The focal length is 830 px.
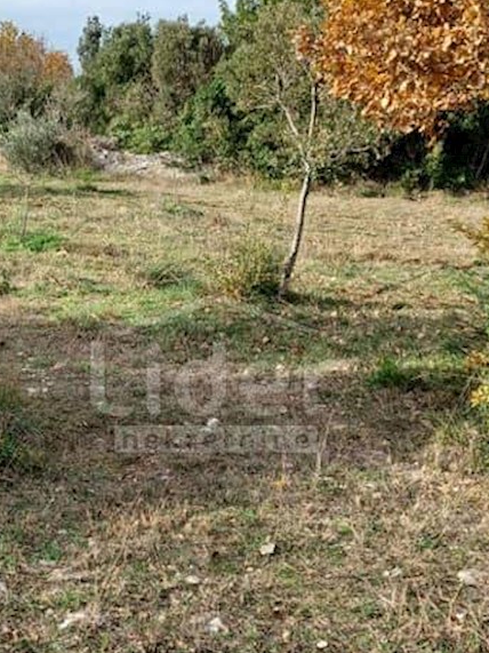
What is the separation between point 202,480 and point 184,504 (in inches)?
14.5

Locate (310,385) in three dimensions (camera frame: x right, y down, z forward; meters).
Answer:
(0.47, 0.43, 5.94)

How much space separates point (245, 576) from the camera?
11.2ft

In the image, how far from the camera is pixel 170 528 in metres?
3.79

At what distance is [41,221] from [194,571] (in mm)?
8951

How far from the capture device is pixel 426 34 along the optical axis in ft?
16.7

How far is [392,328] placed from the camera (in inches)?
289

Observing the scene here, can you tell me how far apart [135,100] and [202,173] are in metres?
5.85

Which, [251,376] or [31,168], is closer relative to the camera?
[251,376]

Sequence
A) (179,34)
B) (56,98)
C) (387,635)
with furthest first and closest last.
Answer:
(179,34) → (56,98) → (387,635)

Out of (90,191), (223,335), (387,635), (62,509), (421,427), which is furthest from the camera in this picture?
(90,191)

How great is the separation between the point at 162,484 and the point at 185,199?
11353 mm

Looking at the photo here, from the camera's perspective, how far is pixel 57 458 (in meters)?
4.50

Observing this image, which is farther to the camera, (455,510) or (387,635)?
(455,510)

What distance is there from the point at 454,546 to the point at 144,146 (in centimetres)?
1946

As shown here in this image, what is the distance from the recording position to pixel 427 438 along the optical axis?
499 cm

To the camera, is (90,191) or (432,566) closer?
(432,566)

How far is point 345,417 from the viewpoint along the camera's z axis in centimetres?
537

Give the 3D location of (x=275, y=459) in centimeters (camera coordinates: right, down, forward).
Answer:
(18, 76, 471)

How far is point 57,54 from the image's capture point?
4146 centimetres

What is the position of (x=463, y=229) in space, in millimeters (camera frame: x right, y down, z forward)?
(1420, -625, 5511)

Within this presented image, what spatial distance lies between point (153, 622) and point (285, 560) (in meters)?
0.74

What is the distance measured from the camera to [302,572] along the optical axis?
348cm
